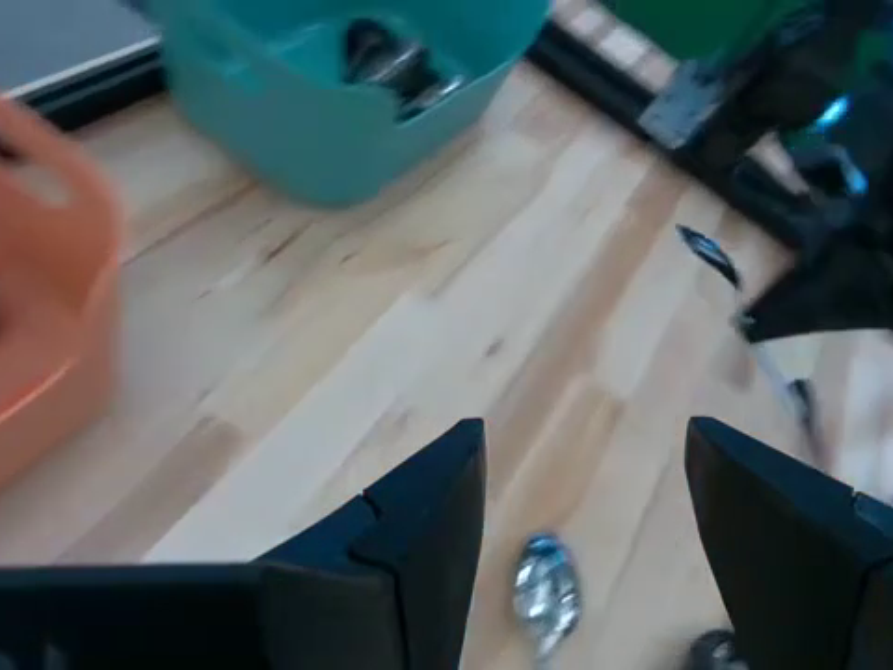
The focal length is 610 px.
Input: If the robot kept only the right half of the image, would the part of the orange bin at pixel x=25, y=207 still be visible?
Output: no
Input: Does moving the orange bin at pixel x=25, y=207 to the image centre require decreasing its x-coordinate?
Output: no
